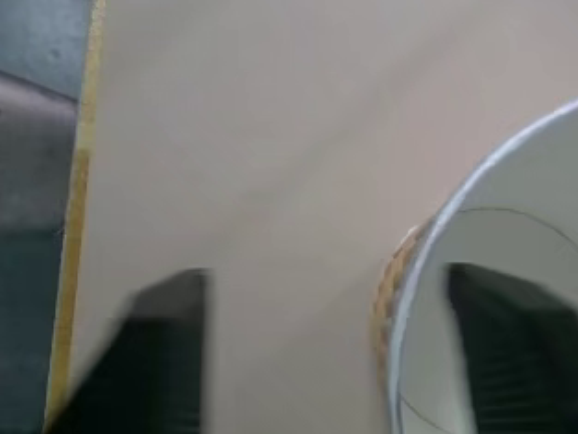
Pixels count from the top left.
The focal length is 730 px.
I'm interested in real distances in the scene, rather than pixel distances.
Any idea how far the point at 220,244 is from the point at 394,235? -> 1.7in
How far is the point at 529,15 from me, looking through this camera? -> 7.2in
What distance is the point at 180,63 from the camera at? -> 7.0in
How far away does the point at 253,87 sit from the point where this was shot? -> 7.0in
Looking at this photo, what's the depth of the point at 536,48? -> 7.2in
